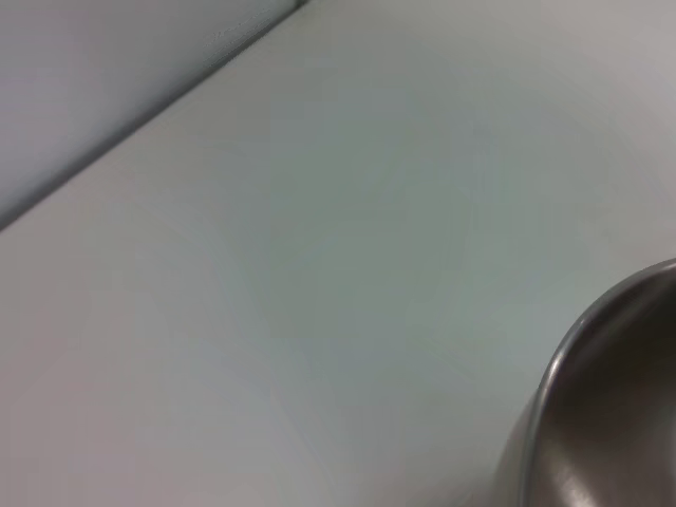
Measured from the camera, the spot at pixel [558, 80] is 436 mm away.
The spot at pixel [61, 142] lies at roughly 327 mm from the camera.
Comparing the spot at pixel [274, 401] and the spot at pixel [241, 138], the smaller distance from the camera belongs to the spot at pixel [274, 401].
From where the picture was taken, the spot at pixel [266, 64] is about 418 mm away.
The spot at pixel [585, 265] is at a depth of 353 mm.
The camera is separated from the spot at pixel [261, 254] by 339 mm.
